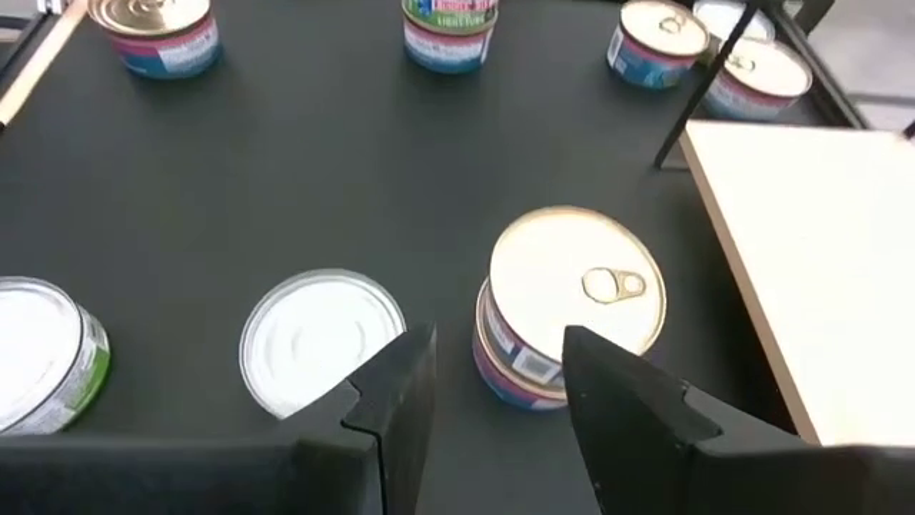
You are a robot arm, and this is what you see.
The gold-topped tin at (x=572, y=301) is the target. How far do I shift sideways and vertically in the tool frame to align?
43mm to the right / 39mm down

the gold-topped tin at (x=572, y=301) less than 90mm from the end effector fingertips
No

